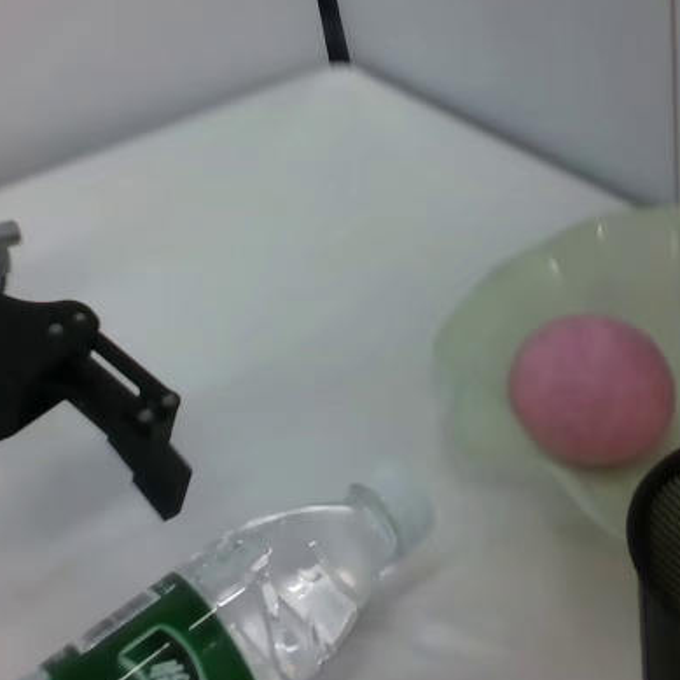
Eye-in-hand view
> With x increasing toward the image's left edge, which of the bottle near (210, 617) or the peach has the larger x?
the bottle
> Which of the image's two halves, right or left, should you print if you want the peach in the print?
right
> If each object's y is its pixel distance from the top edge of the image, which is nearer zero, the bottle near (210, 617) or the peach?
the peach
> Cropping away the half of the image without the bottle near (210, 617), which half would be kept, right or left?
left
